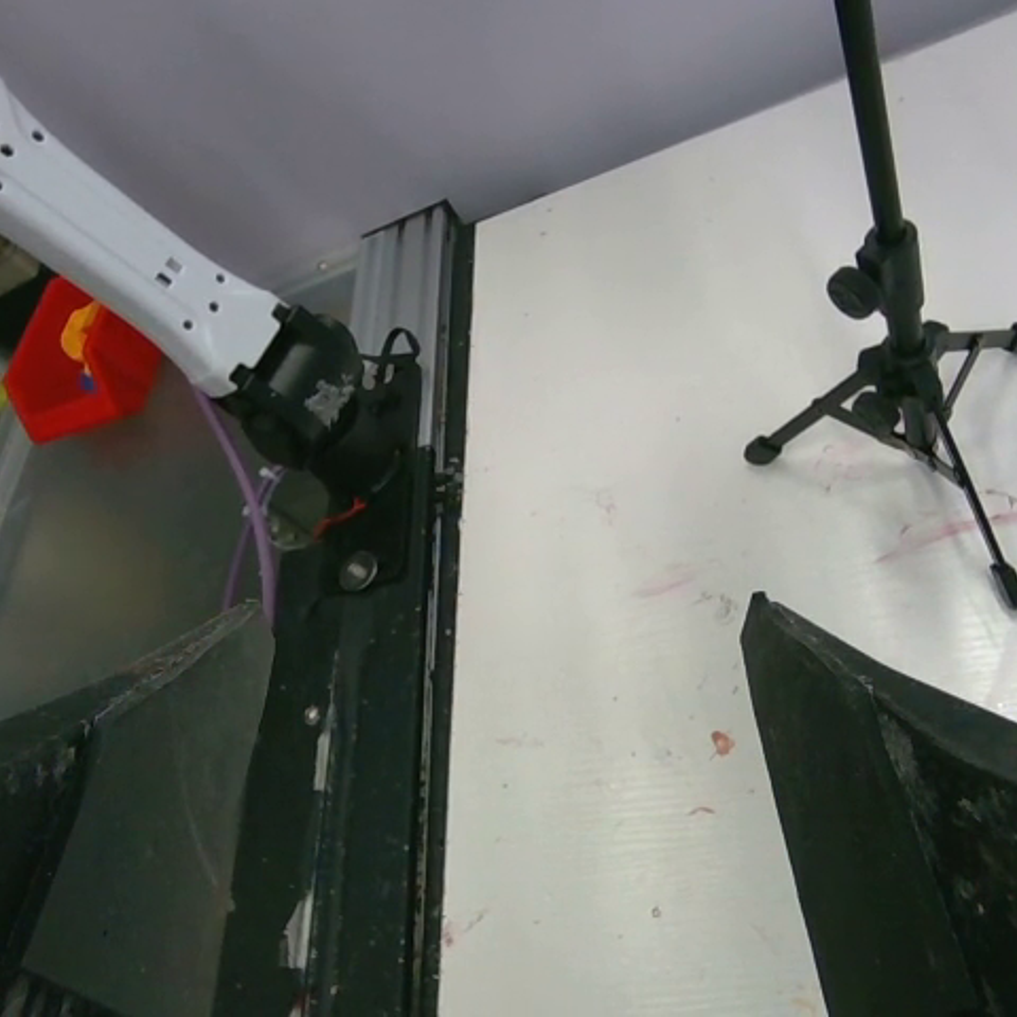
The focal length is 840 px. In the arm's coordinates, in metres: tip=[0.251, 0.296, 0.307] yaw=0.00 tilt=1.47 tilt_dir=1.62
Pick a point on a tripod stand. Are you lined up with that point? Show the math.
Tripod stand: at (895, 386)
Going straight down, the gripper lands at: (784, 885)
Error right in the picture ≈ 0.097 m
Error up in the picture ≈ 0.191 m
Picture right, in the arm's axes = (cos(yaw), sin(yaw)) = (cos(0.00), sin(0.00)) = (1.000, 0.000)
Picture up, in the arm's axes = (-sin(yaw), cos(yaw)) = (0.000, 1.000)
Move = error right * picture right + error up * picture up = 0.097 * (1.000, 0.000) + 0.191 * (0.000, 1.000) = (0.097, 0.191) m
Goal = tip + move = (0.251, 0.296) + (0.097, 0.191) = (0.348, 0.487) m
Distance to move = sqrt(0.097^2 + 0.191^2) = 0.214 m
Lined up (within 0.02 m)? 0.214 >= 0.02, so no
